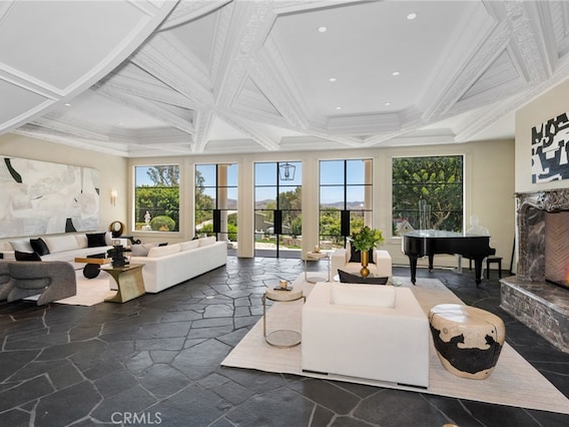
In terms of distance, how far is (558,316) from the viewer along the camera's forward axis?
3.66m

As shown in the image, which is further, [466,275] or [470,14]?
[466,275]

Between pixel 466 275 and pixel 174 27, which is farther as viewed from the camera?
pixel 466 275

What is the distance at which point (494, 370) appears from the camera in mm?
3139

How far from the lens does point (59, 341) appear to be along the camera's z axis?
12.9 feet

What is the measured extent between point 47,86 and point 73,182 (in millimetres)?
6732

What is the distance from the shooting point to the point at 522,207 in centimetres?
499

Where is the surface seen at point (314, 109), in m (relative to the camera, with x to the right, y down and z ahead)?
(0.66, -2.29, 6.76)

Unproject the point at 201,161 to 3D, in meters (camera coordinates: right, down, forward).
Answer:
(-2.91, -1.82, 10.88)

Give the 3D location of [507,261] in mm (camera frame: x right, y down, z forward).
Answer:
(5969, 1274, 8075)

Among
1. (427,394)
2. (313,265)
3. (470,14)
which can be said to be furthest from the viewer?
(313,265)

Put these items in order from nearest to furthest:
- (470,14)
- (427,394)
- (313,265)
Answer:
1. (427,394)
2. (470,14)
3. (313,265)

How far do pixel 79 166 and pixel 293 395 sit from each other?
31.3 ft

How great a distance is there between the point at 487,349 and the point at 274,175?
845 centimetres

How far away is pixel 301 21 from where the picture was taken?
138 inches

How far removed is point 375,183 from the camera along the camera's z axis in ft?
30.5

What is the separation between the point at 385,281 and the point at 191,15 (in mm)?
3609

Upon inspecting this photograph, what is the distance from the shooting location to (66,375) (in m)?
3.15

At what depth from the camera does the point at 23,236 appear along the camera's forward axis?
789 cm

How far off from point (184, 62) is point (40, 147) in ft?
21.8

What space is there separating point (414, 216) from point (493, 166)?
242cm

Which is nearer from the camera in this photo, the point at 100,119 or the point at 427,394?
the point at 427,394

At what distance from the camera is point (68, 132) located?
7677 millimetres
